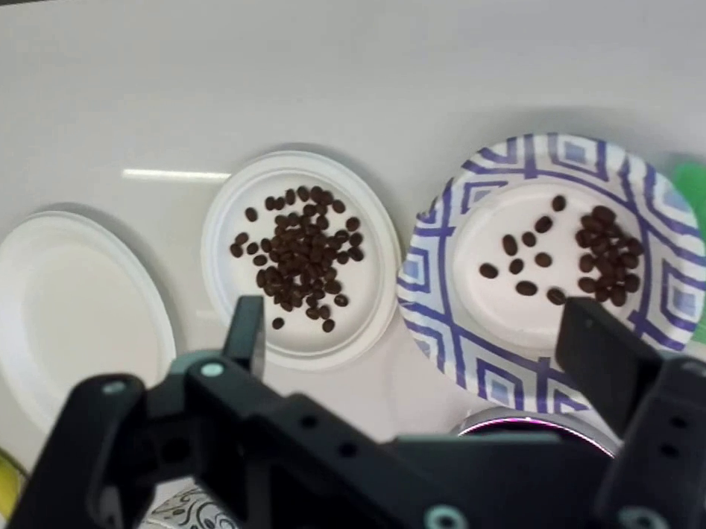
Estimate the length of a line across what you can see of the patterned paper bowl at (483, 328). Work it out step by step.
Actual size: about 14.9 cm
Edge pixels: (420, 348), (677, 191)
Apparent size = sqrt((677 - 420)^2 + (348 - 191)^2) = 301 px
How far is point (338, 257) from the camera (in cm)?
36.4
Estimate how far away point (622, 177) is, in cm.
26.5
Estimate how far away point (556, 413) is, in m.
0.324
